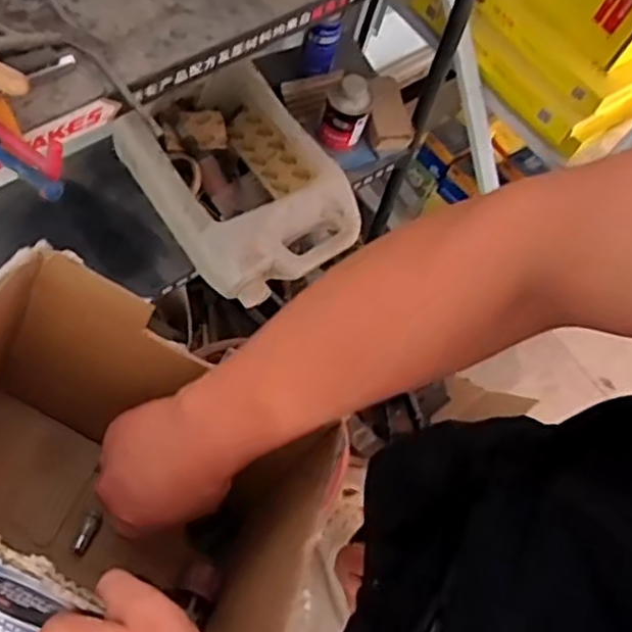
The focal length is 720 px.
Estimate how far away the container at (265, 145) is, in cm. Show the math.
Endpoints: (181, 90), (308, 277)
Physical size ≈ 31.3 cm
Size in pixels = √((308 − 181)² + (277 − 90)²) = 226 px
Depth = focal length × physical size / size in pixels = 720 × 31.3 / 226 = 99.7 cm
